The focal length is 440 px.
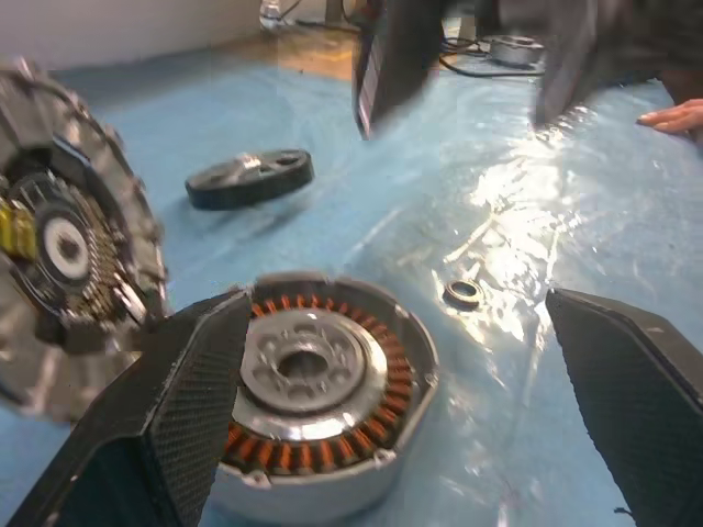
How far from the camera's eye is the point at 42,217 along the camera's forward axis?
0.099 m

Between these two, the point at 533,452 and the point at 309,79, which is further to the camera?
the point at 309,79

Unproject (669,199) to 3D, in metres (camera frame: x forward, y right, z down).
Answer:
(0.328, 0.242, -0.050)

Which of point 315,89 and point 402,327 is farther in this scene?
point 315,89

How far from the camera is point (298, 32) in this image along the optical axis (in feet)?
2.759

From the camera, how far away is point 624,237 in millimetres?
273

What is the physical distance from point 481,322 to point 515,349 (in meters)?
0.020

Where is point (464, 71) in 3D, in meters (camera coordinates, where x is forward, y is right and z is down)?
(0.637, 0.163, -0.286)

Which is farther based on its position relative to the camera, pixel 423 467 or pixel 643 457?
pixel 423 467

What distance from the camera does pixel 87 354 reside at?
0.330 feet

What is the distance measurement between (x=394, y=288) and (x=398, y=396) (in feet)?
0.284

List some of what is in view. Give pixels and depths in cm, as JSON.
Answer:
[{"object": "spoked rotor", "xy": [247, 179], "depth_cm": 25.5}]

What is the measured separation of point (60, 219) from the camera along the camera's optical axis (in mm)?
106

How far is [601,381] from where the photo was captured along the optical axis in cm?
7.8

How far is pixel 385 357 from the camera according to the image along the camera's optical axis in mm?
144

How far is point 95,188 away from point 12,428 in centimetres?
8.7

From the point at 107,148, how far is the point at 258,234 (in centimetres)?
12.5

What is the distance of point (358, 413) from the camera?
0.412 ft
